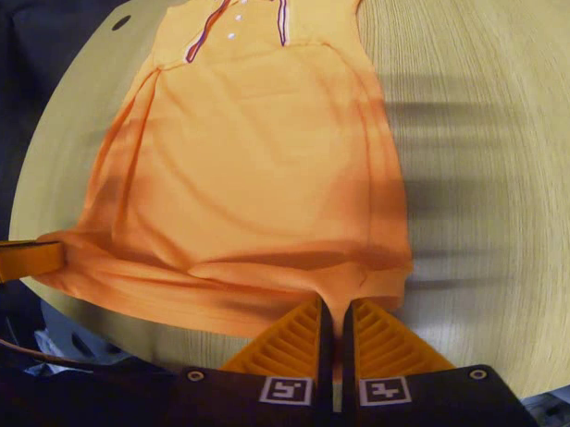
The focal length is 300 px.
What's the camera depth reading for pixel [501, 28]?
A: 0.278 m B: 0.187 m
Answer: B
farther from camera: pixel [480, 377] or pixel [526, 267]?
A: pixel [480, 377] B: pixel [526, 267]
Answer: B
From where this photo was taken, how far away is pixel [467, 154]?
A: 0.099 m B: 0.336 m C: 0.182 m D: 0.054 m
Answer: C
Is it the case that pixel [203, 373] is closer to the camera than pixel [426, 19]?
A: No B: Yes
Answer: B
How far back from the lens is pixel [452, 362]?
A: 0.288 m B: 0.157 m C: 0.530 m
Answer: B
Tell me the distance between pixel [452, 362] and pixel [526, 267].
A: 0.054 m B: 0.091 m C: 0.031 m D: 0.156 m
Answer: B
